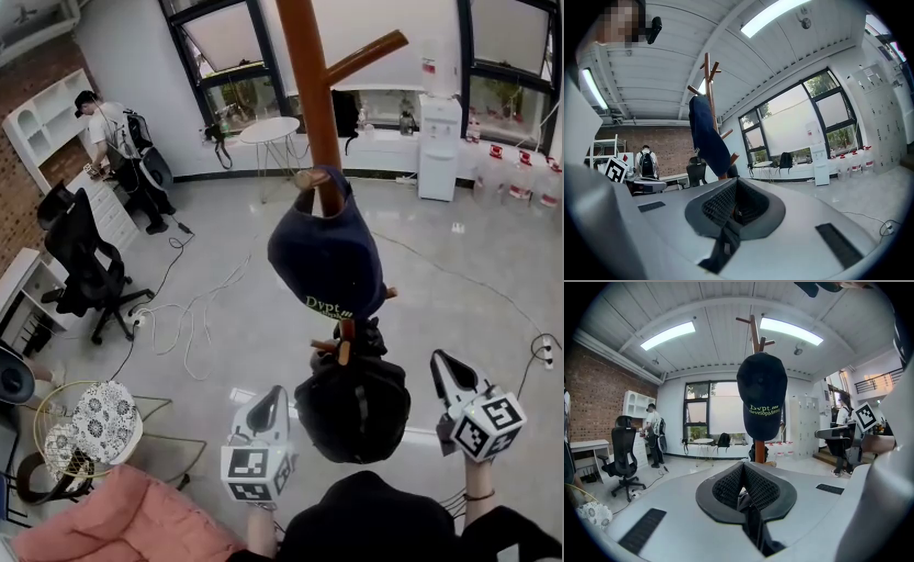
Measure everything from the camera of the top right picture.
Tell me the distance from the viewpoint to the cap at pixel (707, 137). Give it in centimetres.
I'd say 20.8 cm.
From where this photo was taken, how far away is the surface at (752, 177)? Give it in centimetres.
That's 271.0 cm.
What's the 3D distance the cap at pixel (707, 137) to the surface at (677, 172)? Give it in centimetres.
Around 306.7 cm, point to point.
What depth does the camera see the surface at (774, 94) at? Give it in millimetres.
2343 mm, roughly.
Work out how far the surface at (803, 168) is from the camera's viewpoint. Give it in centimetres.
Close to 161.5 cm.
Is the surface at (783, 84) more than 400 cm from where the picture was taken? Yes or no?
No.
